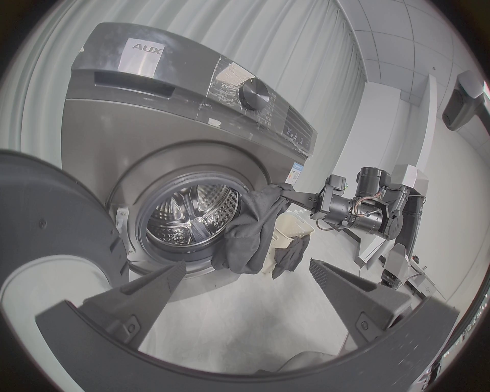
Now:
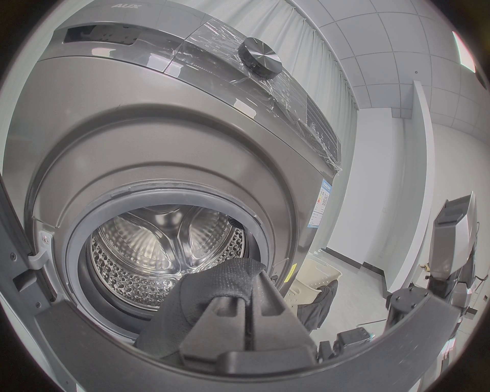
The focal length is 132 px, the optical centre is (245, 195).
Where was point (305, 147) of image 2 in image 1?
[280, 146]
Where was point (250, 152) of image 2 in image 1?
[243, 154]
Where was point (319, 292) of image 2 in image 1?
[292, 240]
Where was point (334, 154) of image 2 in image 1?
[307, 145]
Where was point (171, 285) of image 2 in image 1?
[182, 231]
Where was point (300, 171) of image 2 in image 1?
[275, 161]
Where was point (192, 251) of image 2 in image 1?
[198, 204]
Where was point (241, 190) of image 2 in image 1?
[237, 174]
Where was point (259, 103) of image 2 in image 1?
[250, 126]
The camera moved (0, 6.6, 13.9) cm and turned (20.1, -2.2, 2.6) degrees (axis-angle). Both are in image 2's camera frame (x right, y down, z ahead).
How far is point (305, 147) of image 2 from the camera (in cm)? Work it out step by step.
In image 1: (280, 146)
Lens distortion: too large to triangulate
Depth by eye ~ 20.1 cm
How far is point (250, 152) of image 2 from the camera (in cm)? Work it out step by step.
In image 1: (243, 154)
Lens distortion: small
With the camera's turn undone = (243, 154) rotated by (-20.1, 2.2, -2.6) degrees = (247, 202)
Disparity in y = 202 - 152 = 50 px
Pixels from centre = 202 - 195 = 7 px
Depth = (focal length * move down - pixels from centre * move ahead) / disparity = (132 * 6.6 - 7 * 13.9) / 50 = (871.2 - 97.3) / 50 = 773.9 / 50 = 15.5 cm
